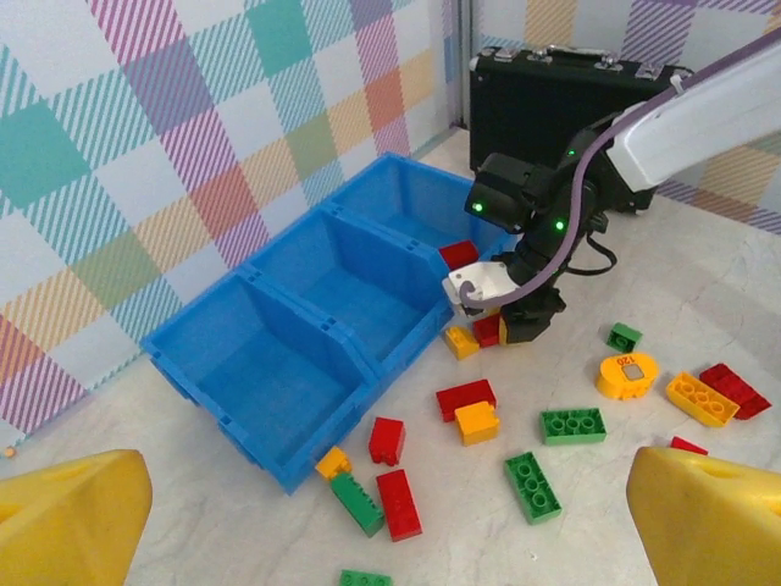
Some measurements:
**For a product photo, which of the blue tray seen at [291, 344] or the red lego seen at [386, 442] would fit in the smaller light tent?**
the red lego

**Suppose a gap were cut just big enough for the blue tray seen at [291, 344] to drop through. Could the red lego seen at [386, 442] be dropped through it?**
yes

